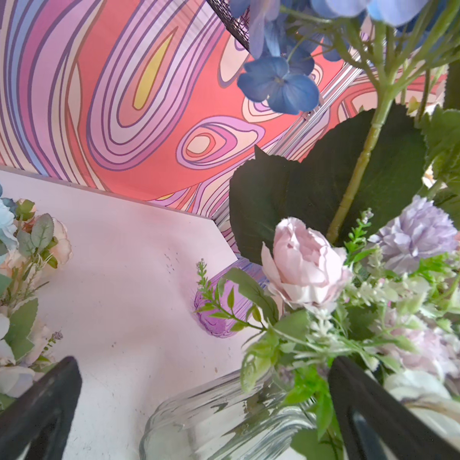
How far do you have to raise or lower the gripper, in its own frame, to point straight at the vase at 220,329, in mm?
down: 290mm
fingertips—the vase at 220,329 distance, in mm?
410mm
